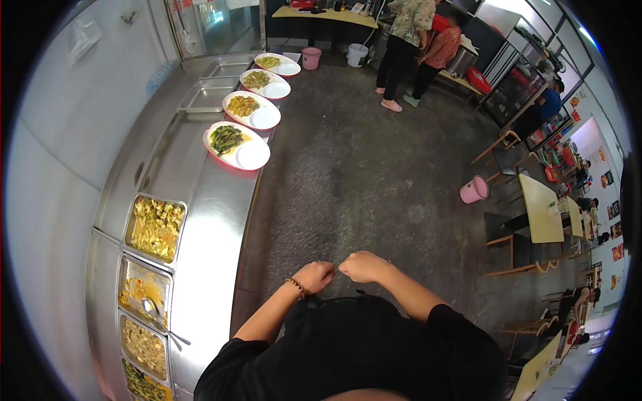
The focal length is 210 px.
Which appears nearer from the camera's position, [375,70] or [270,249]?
[270,249]

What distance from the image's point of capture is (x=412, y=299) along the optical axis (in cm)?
39.7

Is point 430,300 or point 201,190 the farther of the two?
point 201,190

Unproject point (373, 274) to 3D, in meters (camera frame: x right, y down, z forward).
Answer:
(0.123, 0.169, 0.456)

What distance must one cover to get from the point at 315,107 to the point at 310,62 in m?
0.680

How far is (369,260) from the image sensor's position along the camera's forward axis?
473 mm

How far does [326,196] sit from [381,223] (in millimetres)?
490

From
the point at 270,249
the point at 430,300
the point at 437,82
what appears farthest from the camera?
the point at 437,82

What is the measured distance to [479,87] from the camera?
187.4 cm

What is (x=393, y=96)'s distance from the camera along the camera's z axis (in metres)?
1.973

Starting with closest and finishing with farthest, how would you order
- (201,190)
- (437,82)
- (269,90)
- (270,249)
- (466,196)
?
(201,190)
(269,90)
(270,249)
(466,196)
(437,82)

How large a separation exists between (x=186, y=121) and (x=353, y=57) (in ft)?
7.510

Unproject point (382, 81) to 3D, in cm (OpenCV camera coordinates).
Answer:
(68.0, -135.6, 193.4)

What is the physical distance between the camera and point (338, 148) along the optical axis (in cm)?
178.7

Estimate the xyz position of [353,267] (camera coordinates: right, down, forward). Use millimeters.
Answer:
(78, 157, 481)

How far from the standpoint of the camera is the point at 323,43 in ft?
6.645

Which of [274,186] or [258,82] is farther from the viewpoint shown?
[274,186]

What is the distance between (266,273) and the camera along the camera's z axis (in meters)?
1.357

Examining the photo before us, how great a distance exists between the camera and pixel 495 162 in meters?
1.696

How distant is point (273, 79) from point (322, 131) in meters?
0.926

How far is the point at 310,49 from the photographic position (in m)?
1.948

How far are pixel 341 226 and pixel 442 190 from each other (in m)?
1.130

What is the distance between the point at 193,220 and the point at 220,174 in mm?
206
